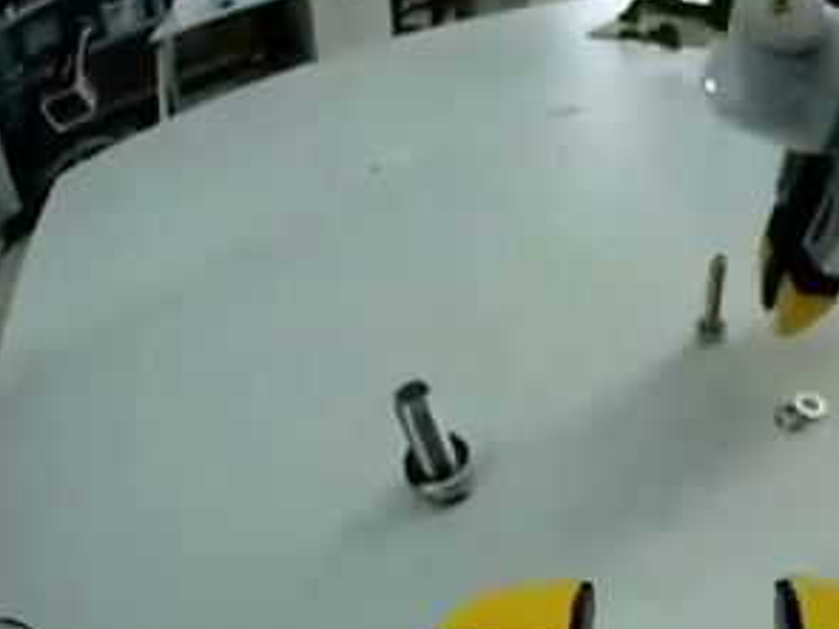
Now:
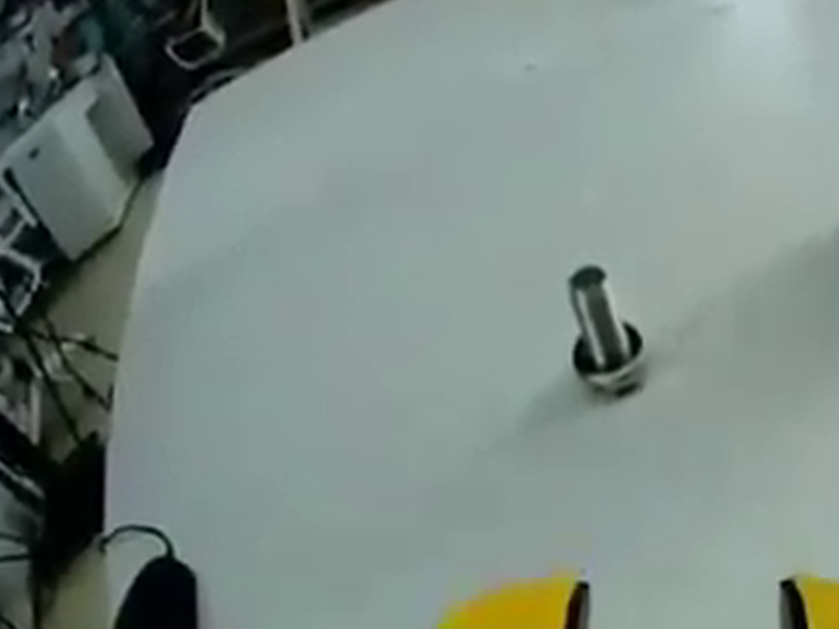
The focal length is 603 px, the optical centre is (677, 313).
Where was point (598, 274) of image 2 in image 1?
[423, 388]
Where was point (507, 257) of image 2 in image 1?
[345, 363]
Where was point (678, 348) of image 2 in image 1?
[506, 458]
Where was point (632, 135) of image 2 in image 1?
[469, 240]
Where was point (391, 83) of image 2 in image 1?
[244, 174]
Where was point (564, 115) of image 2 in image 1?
[405, 217]
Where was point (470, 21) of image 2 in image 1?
[325, 112]
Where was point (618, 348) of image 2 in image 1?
[446, 459]
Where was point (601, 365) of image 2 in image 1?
[430, 475]
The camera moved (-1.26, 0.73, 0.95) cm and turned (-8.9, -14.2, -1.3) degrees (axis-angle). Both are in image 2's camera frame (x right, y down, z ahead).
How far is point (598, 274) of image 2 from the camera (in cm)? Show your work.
Match in image 1: (423, 388)
Lens distortion: too large to triangulate
Depth ≈ 26.0 cm
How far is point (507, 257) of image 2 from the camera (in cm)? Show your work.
Match in image 1: (345, 363)
Lens distortion: too large to triangulate
Depth ≈ 37.6 cm
